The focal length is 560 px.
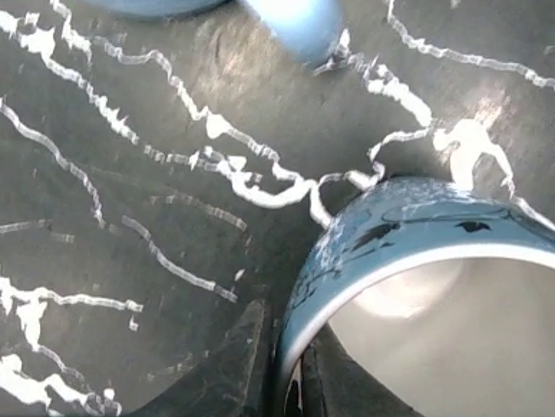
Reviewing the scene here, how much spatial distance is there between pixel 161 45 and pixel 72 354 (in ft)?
0.429

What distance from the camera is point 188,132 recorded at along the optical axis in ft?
0.691

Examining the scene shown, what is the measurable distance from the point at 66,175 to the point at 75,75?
0.123 ft

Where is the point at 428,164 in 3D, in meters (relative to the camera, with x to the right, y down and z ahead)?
(0.055, -0.016, 0.205)

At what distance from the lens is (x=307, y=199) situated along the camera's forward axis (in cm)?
21.2

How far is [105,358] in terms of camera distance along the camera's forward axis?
234 millimetres

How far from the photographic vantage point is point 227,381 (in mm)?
90

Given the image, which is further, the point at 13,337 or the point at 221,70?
the point at 13,337

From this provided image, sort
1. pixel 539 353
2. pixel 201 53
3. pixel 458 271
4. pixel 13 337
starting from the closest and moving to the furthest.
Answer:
pixel 539 353 < pixel 458 271 < pixel 201 53 < pixel 13 337

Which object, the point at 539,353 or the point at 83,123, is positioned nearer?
the point at 539,353

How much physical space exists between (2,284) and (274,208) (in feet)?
0.383

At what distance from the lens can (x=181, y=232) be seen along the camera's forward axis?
0.719 feet

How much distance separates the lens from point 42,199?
22.1 cm

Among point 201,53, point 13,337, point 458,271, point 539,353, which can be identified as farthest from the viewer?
point 13,337

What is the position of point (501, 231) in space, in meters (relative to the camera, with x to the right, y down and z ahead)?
(0.043, 0.004, 0.106)

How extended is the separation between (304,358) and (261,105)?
0.403ft

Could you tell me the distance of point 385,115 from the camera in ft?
0.666

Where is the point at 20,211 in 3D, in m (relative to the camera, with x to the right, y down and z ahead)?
(-0.101, 0.001, 0.223)

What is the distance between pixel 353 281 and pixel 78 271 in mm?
154

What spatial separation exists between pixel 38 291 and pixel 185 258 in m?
0.064

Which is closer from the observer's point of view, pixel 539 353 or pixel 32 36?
pixel 539 353

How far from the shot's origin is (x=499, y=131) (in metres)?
0.201

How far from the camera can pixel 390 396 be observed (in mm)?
84
